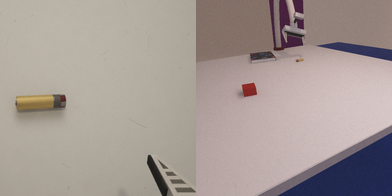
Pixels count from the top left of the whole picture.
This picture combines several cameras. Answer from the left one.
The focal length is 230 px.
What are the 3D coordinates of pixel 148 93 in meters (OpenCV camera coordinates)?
(0.063, -0.006, 0.291)

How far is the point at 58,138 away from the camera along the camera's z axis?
0.23m

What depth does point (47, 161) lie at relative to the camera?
0.22 metres

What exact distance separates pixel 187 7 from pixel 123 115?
0.21 meters

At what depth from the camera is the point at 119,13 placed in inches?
12.08

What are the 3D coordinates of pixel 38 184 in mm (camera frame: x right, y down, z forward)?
(-58, 84, 214)

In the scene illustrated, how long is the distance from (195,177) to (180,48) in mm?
171

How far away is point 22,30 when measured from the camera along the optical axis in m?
0.25

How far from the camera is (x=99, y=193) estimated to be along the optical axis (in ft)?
0.77

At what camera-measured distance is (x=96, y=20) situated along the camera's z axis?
290mm

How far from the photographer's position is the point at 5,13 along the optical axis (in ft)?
0.81

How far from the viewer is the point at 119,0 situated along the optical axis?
0.31 metres

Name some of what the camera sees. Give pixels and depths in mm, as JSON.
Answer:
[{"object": "battery", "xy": [40, 102], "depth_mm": 221}]
